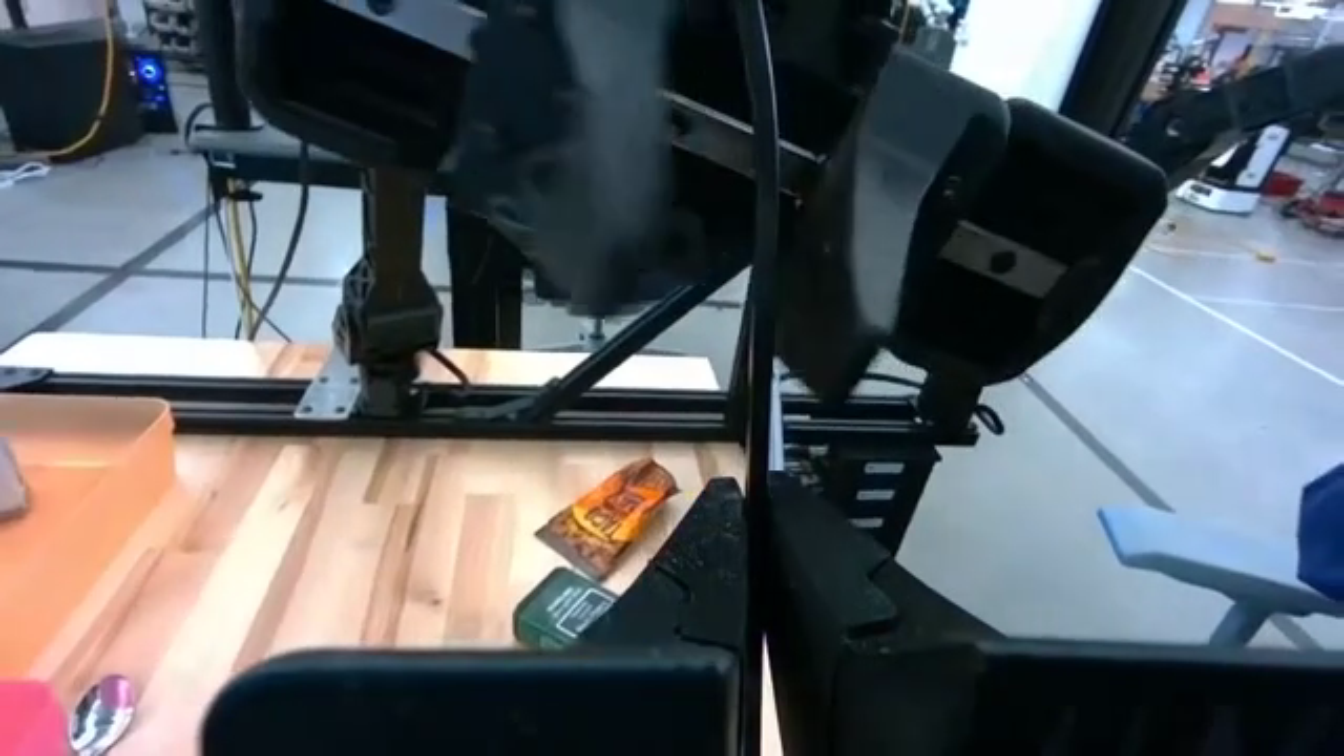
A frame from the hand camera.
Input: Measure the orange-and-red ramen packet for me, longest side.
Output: 4.7 inches
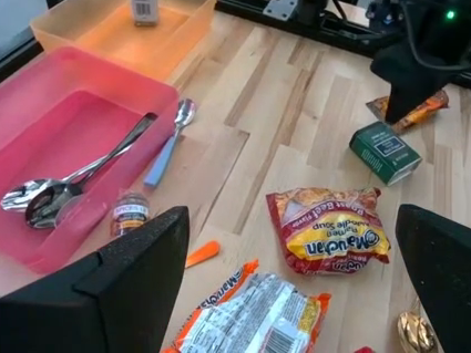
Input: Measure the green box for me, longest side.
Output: 3.5 inches
